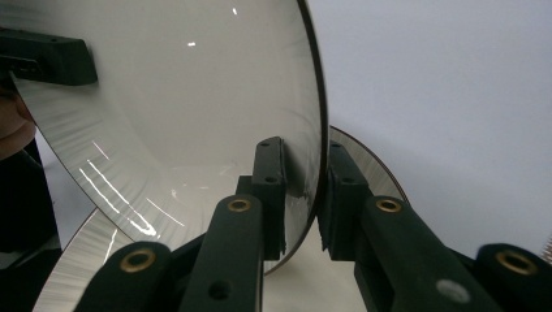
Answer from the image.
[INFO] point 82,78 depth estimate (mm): 147
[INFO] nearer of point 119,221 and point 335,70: point 119,221
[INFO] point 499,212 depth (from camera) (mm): 135
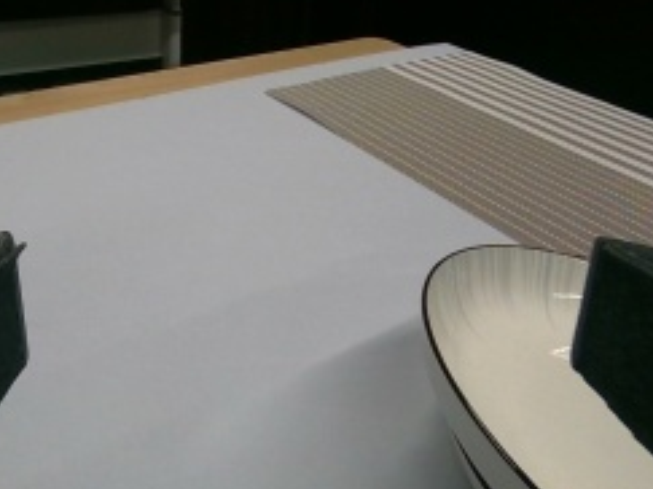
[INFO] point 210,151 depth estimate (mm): 403
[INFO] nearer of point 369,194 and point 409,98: point 369,194
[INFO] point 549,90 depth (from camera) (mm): 602
